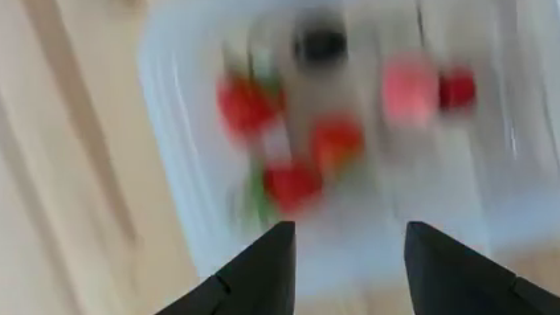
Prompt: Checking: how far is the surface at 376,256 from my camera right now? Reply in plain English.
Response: Maybe 22.5 centimeters.

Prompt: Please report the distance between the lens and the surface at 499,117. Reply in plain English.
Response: Roughly 20.8 centimeters from the viewpoint.

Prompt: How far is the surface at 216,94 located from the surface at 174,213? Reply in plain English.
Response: They're about 6.7 centimeters apart.

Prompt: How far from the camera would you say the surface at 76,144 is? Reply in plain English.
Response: The depth is 23.4 centimeters.

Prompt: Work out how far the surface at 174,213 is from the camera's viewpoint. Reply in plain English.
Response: It's 23.4 centimeters away.

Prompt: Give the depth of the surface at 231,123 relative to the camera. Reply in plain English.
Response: Depth: 22.2 centimeters.

